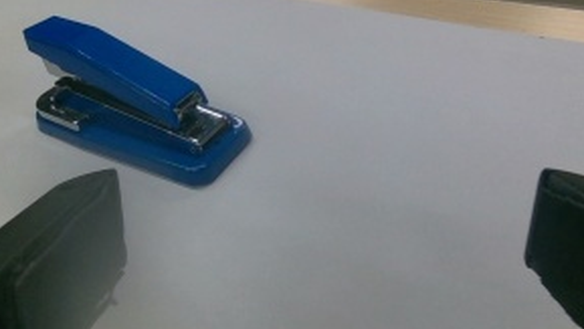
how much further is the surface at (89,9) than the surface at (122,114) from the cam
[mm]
163 millimeters
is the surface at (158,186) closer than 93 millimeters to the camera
no
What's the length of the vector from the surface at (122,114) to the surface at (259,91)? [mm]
85 millimeters
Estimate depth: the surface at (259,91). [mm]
276 millimeters
